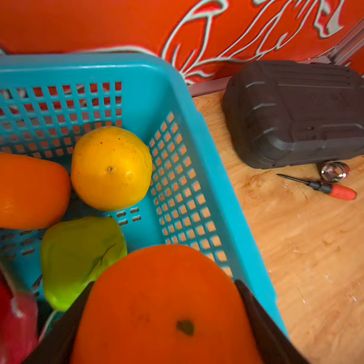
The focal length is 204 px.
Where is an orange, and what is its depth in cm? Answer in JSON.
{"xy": [162, 317], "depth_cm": 6.0}
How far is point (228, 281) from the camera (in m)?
0.075
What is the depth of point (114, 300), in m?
0.064
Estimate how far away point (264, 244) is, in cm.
26.1
